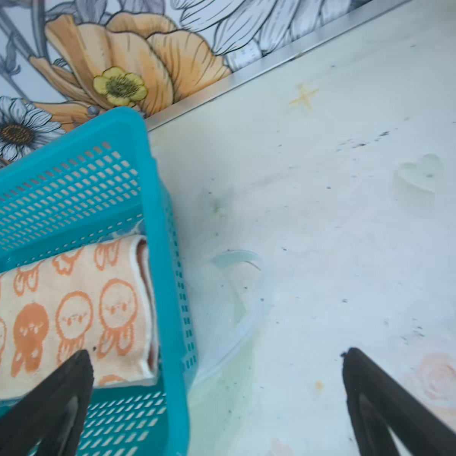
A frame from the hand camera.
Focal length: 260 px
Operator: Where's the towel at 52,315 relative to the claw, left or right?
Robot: Left, as far as I can tell.
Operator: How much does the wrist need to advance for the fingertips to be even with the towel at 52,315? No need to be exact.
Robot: It's 14 cm.
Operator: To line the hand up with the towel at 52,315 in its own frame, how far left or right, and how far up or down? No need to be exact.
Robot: Go 18 cm to the left and 12 cm down.
